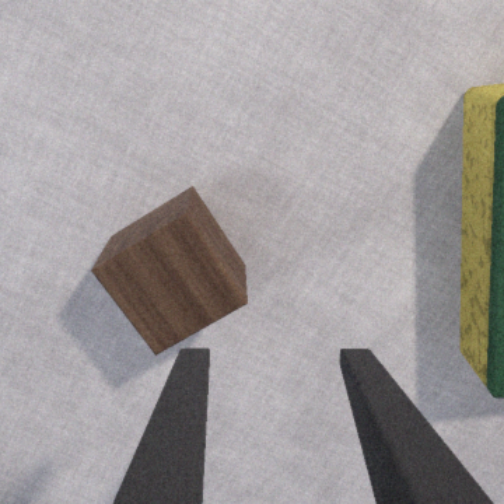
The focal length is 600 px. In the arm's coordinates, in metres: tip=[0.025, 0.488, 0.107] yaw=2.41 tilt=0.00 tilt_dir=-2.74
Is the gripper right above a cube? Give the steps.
Cube: at (172, 272)
Spot straight below the gripper: (255, 214)
Error right in the image ~ -0.028 m
Error up in the image ~ -0.009 m
Image right, in the arm's axes = (cos(yaw), sin(yaw)) = (cos(2.41), sin(2.41)) = (-0.744, 0.668)
Image up, in the arm's axes = (-sin(yaw), cos(yaw)) = (-0.668, -0.744)
Move = error right * image right + error up * image up = -0.028 * (-0.744, 0.668) + (-0.009) * (-0.668, -0.744) = (0.027, -0.012) m
Target = tip + move = (0.025, 0.488) + (0.027, -0.012) = (0.052, 0.476) m
Distance to move = sqrt(0.027**2 + (-0.012)**2) = 0.030 m
Lined up (within 0.02 m)? 0.030 >= 0.02, so no
